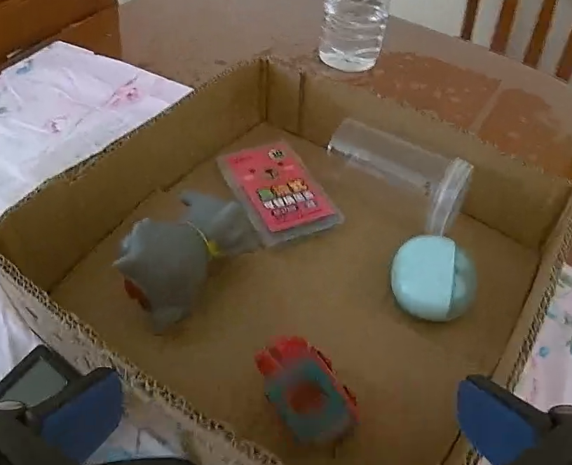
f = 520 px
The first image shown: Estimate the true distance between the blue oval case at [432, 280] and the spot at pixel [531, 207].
approx. 3.9 in
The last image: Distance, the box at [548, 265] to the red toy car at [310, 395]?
approx. 6.0 in
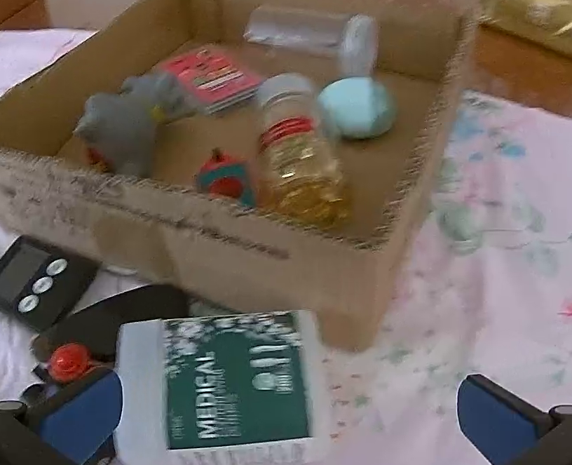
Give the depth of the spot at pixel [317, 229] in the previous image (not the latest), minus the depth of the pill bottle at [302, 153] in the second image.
2.9 in
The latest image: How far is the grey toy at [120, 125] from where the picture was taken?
approx. 11.3 in
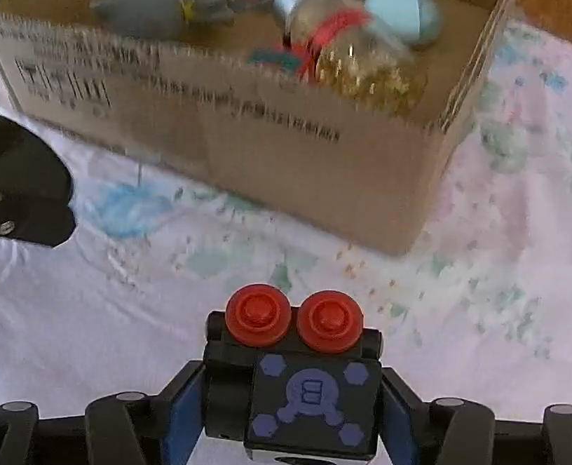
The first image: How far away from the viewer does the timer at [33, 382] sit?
approx. 10.2 in
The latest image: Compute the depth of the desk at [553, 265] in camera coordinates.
approx. 8.9 in
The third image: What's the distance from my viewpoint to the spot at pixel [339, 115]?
approx. 7.0 in
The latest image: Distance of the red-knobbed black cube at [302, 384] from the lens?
approx. 4.8 in
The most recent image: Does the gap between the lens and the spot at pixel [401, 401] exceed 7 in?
no
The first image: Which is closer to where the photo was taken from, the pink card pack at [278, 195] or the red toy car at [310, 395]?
the red toy car
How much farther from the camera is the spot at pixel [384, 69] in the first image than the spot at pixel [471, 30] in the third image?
7.5 in
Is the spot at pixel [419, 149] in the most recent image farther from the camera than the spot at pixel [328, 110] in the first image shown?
no
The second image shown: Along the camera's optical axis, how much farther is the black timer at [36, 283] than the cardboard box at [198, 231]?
approx. 2.2 in
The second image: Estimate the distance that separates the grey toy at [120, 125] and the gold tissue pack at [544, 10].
approx. 15.6 in
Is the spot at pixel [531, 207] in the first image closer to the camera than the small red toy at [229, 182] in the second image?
no
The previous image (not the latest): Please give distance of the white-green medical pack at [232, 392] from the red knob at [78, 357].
approx. 3.1 in
